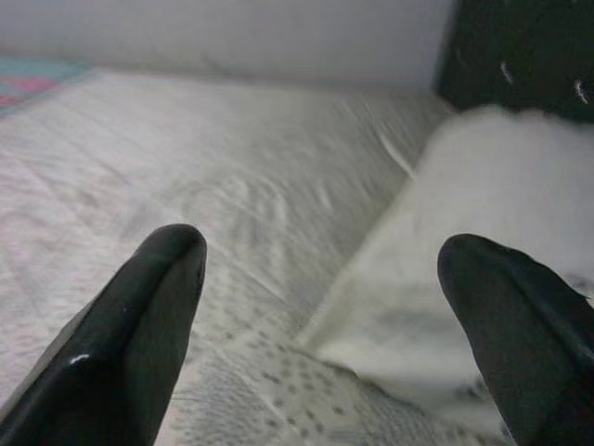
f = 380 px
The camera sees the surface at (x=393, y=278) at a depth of 34 centimeters.
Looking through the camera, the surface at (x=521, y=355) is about 7 centimeters away.
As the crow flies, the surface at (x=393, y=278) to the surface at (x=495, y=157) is 26 centimeters.
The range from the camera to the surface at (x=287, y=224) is 57 centimeters.
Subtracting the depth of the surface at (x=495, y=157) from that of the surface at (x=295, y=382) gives -15 centimeters.
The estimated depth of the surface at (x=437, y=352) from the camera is 32 centimeters.
